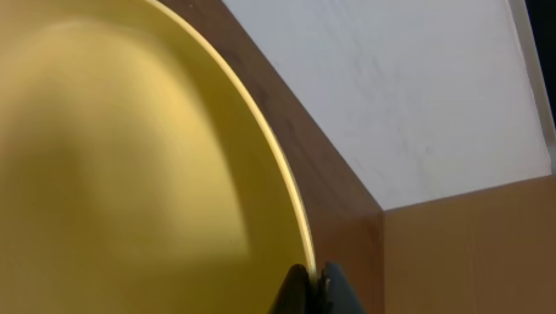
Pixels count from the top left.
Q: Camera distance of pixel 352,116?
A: 0.722 meters
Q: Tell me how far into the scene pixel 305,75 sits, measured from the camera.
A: 0.665 meters
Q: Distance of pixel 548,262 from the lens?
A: 0.653 meters
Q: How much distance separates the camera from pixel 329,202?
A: 0.706 meters
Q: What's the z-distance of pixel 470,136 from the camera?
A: 0.720 meters
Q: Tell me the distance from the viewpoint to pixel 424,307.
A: 0.732 meters
